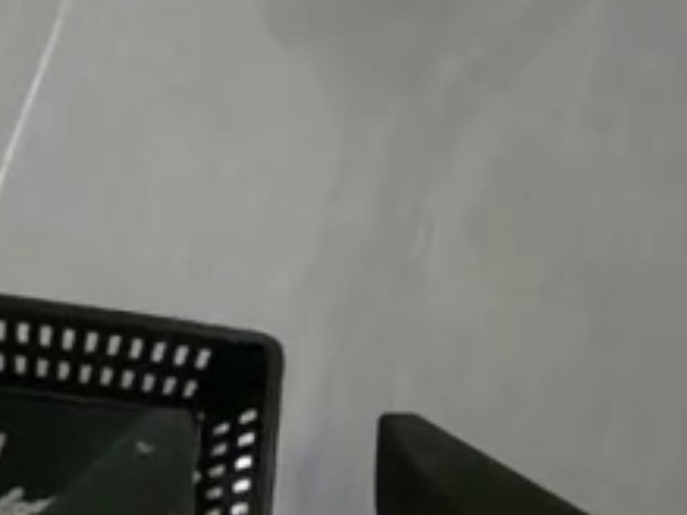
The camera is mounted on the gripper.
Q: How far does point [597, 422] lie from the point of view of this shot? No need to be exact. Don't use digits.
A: Three hundred eighty-four millimetres
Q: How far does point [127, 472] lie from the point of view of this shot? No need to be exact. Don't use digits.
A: Eighty-seven millimetres
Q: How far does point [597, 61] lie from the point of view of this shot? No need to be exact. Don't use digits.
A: Four hundred thirty-seven millimetres
